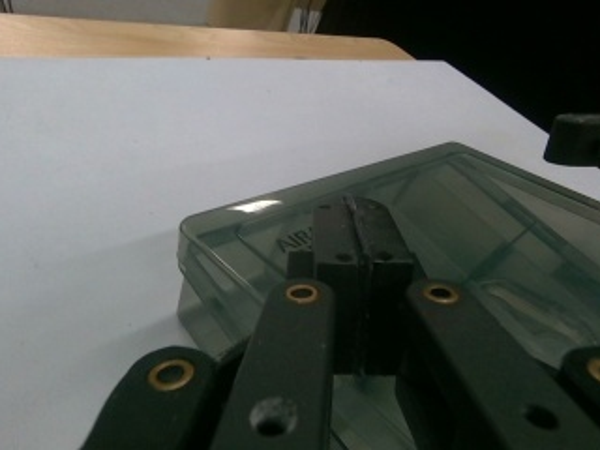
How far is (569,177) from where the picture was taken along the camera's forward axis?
427 mm

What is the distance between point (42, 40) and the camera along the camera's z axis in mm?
298

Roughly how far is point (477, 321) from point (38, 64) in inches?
10.90

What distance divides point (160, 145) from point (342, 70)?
0.247 metres

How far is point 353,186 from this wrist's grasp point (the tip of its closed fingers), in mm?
95

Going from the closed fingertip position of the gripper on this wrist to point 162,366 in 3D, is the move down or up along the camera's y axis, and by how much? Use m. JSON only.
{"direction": "down", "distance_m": 0.019}

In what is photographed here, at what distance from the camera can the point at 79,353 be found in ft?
0.448

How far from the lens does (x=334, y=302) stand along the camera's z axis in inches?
2.83

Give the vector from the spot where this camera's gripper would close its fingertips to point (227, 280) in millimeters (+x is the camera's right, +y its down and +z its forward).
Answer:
(-32, 14, 6)

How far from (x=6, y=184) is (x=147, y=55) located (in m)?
0.205

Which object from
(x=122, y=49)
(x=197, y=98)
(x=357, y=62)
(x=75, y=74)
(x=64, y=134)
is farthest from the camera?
(x=357, y=62)

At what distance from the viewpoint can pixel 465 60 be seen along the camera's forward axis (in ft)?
3.586

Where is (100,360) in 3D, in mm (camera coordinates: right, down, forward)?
(-67, 46, 137)

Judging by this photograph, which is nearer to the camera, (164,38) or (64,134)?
(64,134)

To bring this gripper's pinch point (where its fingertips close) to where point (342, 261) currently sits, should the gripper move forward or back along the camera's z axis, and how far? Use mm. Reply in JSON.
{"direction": "back", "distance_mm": 30}

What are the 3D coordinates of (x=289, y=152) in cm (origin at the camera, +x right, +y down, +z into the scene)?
(-0.7, -4.8, 27.0)

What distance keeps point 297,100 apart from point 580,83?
2.904 feet

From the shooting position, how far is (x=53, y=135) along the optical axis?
0.670 ft

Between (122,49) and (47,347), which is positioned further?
(122,49)

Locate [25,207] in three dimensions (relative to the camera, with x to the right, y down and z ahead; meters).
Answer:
(-0.114, -0.007, 0.169)

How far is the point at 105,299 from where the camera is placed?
0.153m

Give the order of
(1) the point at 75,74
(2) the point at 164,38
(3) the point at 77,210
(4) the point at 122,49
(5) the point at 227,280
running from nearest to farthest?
(5) the point at 227,280
(3) the point at 77,210
(1) the point at 75,74
(4) the point at 122,49
(2) the point at 164,38

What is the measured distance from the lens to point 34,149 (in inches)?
7.61

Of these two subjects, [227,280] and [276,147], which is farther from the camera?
[276,147]

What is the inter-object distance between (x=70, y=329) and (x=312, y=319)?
0.112 meters

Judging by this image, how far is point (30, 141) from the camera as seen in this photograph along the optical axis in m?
0.196

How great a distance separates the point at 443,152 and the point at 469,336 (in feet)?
0.668
